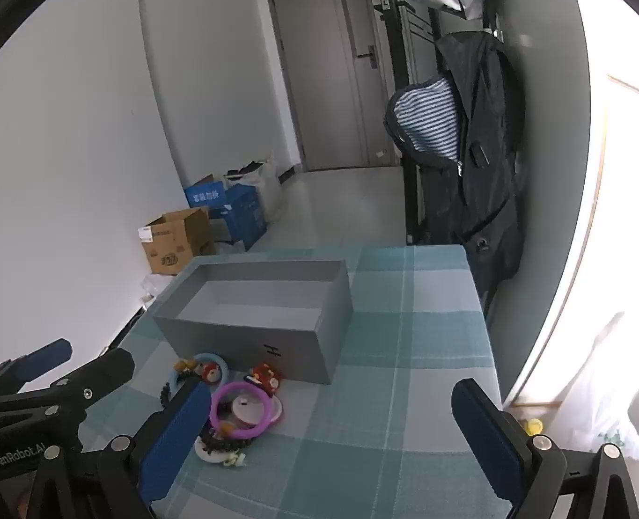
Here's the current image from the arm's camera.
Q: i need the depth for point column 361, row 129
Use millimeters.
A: 2287 mm, roughly.
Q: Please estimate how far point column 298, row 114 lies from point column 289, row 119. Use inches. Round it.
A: I get 4 in.
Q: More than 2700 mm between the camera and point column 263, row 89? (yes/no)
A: No.
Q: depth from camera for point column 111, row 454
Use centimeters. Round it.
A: I'd estimate 5 cm.
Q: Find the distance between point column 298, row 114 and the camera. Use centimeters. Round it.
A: Somewhere near 237 cm.
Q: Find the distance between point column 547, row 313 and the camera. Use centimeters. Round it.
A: Around 29 cm.
